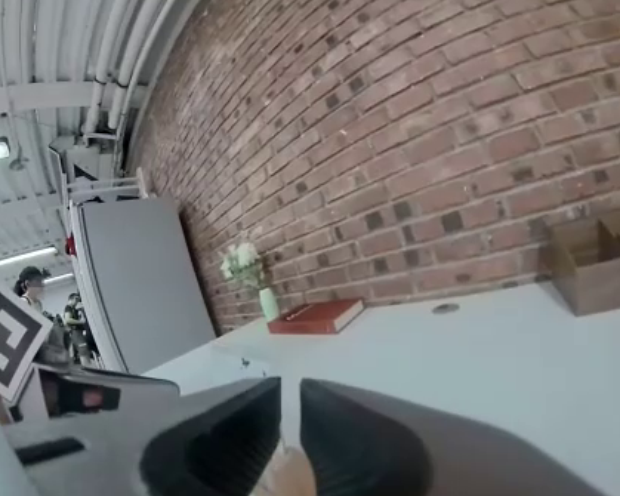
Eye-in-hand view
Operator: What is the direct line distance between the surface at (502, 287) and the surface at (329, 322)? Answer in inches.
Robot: About 15.5 in apart.
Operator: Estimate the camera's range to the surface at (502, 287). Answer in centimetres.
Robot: Depth: 39.8 cm.
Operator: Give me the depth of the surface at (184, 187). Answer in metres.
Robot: It's roughly 1.144 m from the lens.
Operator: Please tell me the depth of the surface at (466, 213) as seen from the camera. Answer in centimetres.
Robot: Roughly 43.1 cm.
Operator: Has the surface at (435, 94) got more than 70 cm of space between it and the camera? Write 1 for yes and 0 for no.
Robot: 0
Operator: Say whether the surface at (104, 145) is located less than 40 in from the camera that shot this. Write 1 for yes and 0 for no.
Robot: 0
